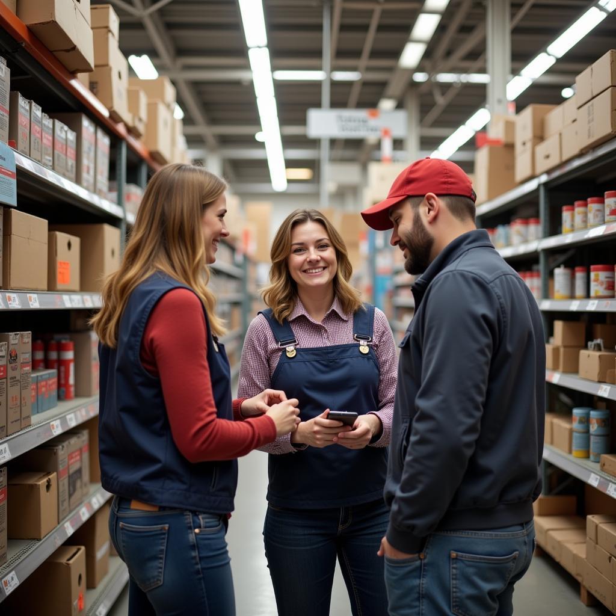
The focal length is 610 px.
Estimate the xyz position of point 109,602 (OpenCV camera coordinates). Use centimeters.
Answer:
(-98, 145, 300)

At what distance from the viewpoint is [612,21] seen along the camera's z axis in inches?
313

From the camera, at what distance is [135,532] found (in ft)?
4.71

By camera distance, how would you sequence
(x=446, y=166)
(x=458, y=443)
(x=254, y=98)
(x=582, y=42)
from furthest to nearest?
1. (x=254, y=98)
2. (x=582, y=42)
3. (x=446, y=166)
4. (x=458, y=443)

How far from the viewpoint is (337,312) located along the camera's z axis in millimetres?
2062

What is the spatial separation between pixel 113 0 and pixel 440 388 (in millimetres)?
7492

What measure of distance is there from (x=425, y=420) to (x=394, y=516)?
9.7 inches

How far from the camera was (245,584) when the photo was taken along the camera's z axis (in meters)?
3.45

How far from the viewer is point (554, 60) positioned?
8273 millimetres

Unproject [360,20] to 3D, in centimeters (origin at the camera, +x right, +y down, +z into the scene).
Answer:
(75, -413, 875)

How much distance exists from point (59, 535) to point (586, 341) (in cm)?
310

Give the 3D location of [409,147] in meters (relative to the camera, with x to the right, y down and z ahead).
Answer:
(1.72, -2.73, 10.34)

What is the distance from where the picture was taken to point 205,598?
4.72ft

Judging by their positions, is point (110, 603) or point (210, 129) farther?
point (210, 129)

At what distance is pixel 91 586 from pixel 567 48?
7.97 metres

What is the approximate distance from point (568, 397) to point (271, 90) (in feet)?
22.1

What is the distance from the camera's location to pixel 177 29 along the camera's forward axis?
9023mm

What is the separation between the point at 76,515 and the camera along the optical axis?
2.73m

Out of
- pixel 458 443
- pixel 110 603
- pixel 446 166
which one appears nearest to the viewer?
pixel 458 443

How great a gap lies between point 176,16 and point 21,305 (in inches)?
302

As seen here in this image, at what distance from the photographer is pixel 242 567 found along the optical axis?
3674 mm

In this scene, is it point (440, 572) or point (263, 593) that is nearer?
point (440, 572)

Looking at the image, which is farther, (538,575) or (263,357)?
(538,575)
